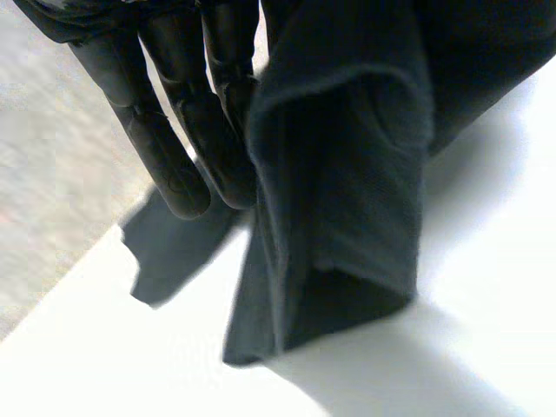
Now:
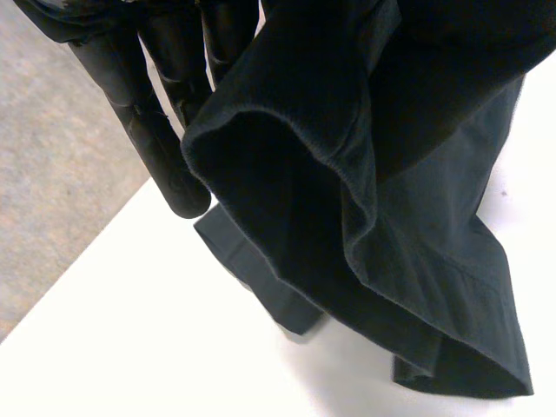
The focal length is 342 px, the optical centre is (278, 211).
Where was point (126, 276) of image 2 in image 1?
[123, 281]
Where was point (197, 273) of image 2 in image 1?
[197, 276]
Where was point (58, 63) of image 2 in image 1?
[64, 57]
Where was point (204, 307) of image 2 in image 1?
[201, 315]
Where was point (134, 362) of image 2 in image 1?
[119, 379]
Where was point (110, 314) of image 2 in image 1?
[102, 323]
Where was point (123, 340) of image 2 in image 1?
[112, 352]
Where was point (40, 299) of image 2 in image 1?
[39, 306]
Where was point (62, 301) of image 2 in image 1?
[58, 308]
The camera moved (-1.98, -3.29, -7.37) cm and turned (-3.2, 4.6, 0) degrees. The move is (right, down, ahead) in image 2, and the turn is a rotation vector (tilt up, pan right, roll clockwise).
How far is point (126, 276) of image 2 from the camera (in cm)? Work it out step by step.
In image 1: (123, 281)
Lens distortion: small
Corrected for the turn = (123, 281) rotated by (3.2, -4.6, 0) degrees = (90, 264)
Disparity in x = 90 - 126 = -36 px
Pixels from centre = 90 - 278 = -188 px
Depth = (focal length · move right - pixels from centre · move ahead) / disparity = (342 · (-1.98) - (-188) · (-7.37)) / (-36) = (-677.16 - 1385.56) / (-36) = -2062.72 / (-36) = 57.3 cm
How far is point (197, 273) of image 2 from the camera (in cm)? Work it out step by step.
In image 1: (197, 276)
Lens distortion: small
Corrected for the turn = (197, 276) rotated by (3.2, -4.6, 0) degrees = (168, 258)
Disparity in x = 168 - 197 = -29 px
Pixels from centre = 168 - 278 = -110 px
Depth = (focal length · move right - pixels from centre · move ahead) / disparity = (342 · (-1.98) - (-110) · (-7.37)) / (-29) = (-677.16 - 810.7) / (-29) = -1487.86 / (-29) = 51.3 cm
